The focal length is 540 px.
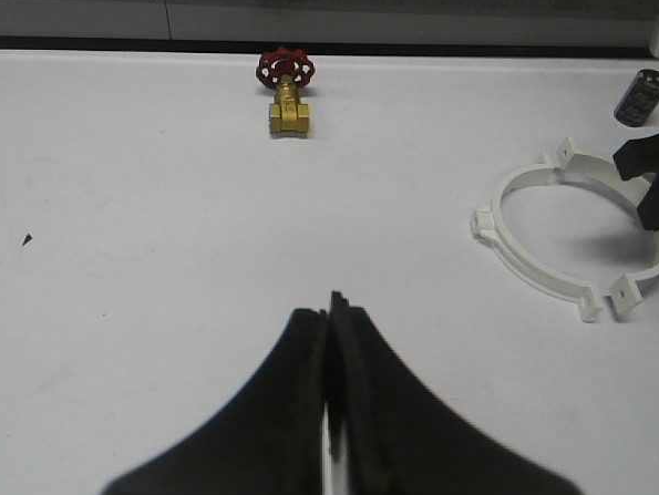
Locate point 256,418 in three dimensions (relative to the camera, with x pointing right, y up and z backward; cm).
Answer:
(-1.0, -2.4, -7.7)

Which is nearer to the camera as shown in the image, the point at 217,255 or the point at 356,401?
the point at 356,401

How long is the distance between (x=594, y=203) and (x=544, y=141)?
76mm

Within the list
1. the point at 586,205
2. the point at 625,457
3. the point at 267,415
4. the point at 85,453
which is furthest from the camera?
the point at 586,205

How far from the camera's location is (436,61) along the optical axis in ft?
1.789

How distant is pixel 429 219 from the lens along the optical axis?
417 millimetres

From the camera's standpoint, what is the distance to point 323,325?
4.63 inches

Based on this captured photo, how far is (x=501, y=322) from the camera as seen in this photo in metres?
0.366

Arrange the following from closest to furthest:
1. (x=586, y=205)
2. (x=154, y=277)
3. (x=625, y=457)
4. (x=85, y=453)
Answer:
(x=85, y=453) → (x=625, y=457) → (x=154, y=277) → (x=586, y=205)

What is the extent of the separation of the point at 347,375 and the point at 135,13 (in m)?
0.504

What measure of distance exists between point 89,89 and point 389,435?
1.615ft

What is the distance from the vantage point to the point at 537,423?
1.069 ft

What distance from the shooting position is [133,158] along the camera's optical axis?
43.1 centimetres

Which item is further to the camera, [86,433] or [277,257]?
[277,257]

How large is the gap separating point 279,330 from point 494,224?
0.177 meters

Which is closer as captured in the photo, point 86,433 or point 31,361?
point 86,433

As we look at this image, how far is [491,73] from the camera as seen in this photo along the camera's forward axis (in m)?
0.538

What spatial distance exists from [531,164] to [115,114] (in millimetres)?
357

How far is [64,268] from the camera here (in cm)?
36.4

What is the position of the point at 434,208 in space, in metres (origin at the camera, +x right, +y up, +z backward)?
(0.082, 0.030, -0.425)

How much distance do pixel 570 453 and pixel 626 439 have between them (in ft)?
0.120

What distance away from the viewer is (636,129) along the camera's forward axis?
1.653 feet

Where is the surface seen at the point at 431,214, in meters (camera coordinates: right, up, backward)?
(0.079, 0.026, -0.420)
